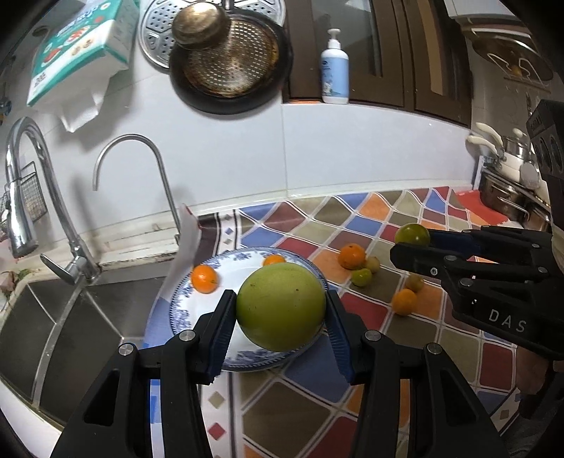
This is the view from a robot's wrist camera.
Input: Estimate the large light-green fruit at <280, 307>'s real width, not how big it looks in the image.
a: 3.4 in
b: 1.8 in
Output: b
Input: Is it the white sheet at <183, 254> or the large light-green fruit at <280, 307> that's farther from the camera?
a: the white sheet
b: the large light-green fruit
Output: a
